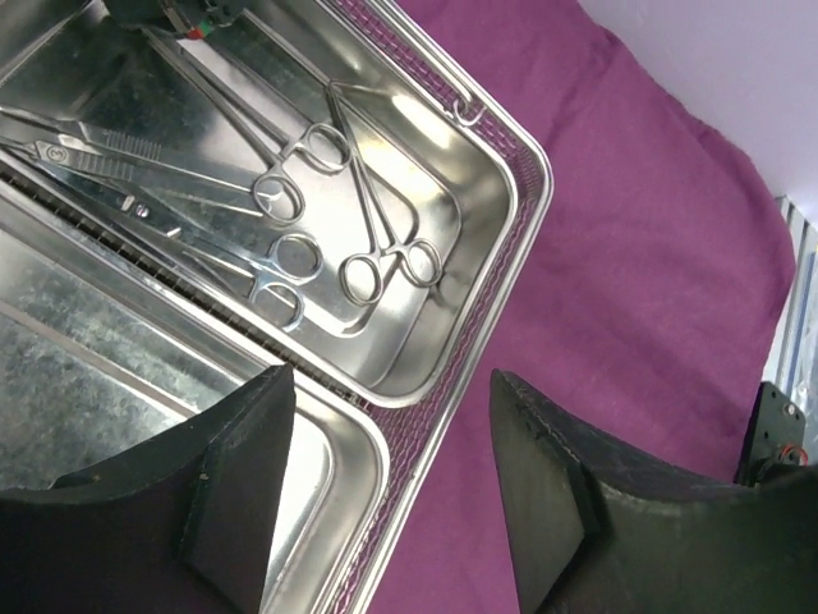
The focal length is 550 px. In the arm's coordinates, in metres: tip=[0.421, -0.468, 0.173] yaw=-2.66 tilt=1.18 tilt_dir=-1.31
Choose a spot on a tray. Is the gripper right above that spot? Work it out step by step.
Tray: pixel (35, 361)
Spot straight below the gripper: (256, 408)
Error right in the picture ≈ -0.095 m
Error up in the picture ≈ 0.016 m
Picture right, in the arm's axes = (cos(yaw), sin(yaw)) = (cos(-2.66), sin(-2.66)) = (-0.886, -0.463)
Picture up, in the arm's axes = (-sin(yaw), cos(yaw)) = (0.463, -0.886)
Move = error right × picture right + error up × picture up = -0.095 × (-0.886, -0.463) + 0.016 × (0.463, -0.886) = (0.092, 0.030) m
Goal = tip + move = (0.421, -0.468) + (0.092, 0.030) = (0.513, -0.438) m
Length of the move = √(0.092² + 0.030²) = 0.097 m
Lined up (within 0.02 m)? 0.097 ≥ 0.02, so no
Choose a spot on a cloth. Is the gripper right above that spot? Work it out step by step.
Cloth: pixel (634, 333)
Spot straight below the gripper: (256, 408)
Error right in the picture ≈ 0.287 m
Error up in the picture ≈ 0.068 m
Picture right, in the arm's axes = (cos(yaw), sin(yaw)) = (cos(-2.66), sin(-2.66)) = (-0.886, -0.463)
Picture up, in the arm's axes = (-sin(yaw), cos(yaw)) = (0.463, -0.886)
Move = error right × picture right + error up × picture up = 0.287 × (-0.886, -0.463) + 0.068 × (0.463, -0.886) = (-0.223, -0.193) m
Goal = tip + move = (0.421, -0.468) + (-0.223, -0.193) = (0.198, -0.661) m
Length of the move = √((-0.223)² + (-0.193)²) = 0.295 m
Lined up (within 0.02 m)? 0.295 ≥ 0.02, so no
